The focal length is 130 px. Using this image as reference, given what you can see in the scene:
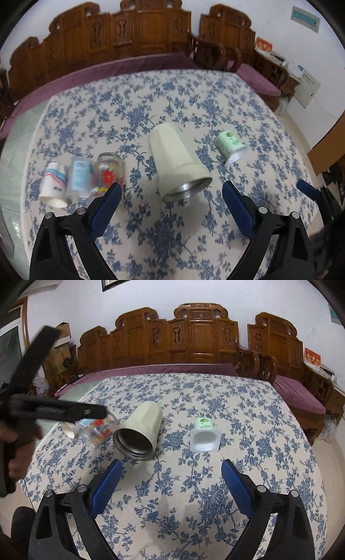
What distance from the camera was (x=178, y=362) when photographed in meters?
1.205

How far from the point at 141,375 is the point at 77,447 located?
0.520 metres

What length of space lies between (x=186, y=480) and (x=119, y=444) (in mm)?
159

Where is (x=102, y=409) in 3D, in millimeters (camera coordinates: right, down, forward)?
(-86, -19, 149)

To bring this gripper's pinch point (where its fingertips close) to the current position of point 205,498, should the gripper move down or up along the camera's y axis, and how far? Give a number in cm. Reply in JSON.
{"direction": "down", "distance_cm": 9.5}

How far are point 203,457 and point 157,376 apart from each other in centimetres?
52.0

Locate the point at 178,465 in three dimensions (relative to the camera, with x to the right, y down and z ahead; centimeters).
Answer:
(1.3, 8.3, 26.7)

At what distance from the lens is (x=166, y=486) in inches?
9.17

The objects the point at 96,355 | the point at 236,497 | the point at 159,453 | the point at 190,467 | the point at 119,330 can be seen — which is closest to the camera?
the point at 236,497

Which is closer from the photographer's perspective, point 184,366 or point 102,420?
point 102,420

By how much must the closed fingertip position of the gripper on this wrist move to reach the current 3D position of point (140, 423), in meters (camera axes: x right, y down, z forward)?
(-0.062, -0.041, 0.124)

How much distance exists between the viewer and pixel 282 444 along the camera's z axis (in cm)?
26.2

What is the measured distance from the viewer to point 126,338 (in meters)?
1.201

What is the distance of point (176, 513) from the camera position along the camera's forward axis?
191 millimetres

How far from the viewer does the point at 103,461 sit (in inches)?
11.25

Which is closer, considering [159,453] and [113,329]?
[159,453]

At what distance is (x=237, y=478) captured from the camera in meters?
0.085

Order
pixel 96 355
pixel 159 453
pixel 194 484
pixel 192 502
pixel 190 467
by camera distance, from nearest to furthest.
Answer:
pixel 192 502 < pixel 194 484 < pixel 190 467 < pixel 159 453 < pixel 96 355

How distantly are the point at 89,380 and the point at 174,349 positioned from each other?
0.970 meters

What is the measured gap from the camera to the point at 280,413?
35.5cm

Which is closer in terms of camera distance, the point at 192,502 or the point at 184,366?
the point at 192,502

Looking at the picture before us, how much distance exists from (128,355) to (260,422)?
1.442 metres

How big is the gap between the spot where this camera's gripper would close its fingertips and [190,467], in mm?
145

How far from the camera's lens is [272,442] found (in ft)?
0.905

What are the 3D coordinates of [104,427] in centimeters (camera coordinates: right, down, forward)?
(-17.8, 0.6, 32.0)

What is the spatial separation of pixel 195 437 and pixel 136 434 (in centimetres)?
12.9

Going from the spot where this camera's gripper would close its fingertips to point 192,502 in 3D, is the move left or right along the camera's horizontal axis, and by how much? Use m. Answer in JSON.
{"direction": "right", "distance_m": 0.035}
